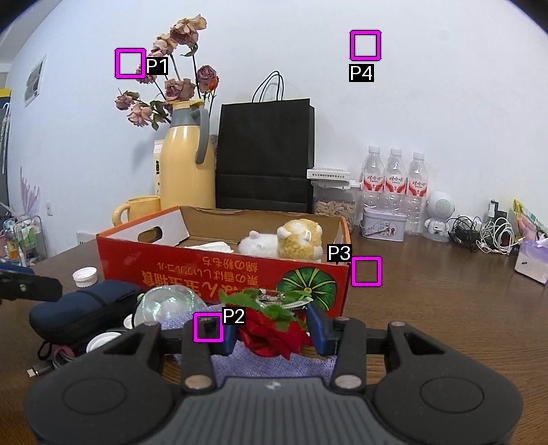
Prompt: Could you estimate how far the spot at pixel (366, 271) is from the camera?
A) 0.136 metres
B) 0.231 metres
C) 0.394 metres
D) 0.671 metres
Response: C) 0.394 metres

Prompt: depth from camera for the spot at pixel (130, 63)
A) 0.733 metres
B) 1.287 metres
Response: A) 0.733 metres

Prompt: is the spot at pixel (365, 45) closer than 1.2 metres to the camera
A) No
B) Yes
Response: B) Yes

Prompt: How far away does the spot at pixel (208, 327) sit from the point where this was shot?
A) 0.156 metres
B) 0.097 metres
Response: B) 0.097 metres

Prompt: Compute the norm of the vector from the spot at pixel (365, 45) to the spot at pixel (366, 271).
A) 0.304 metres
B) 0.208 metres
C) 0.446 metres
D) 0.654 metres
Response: D) 0.654 metres

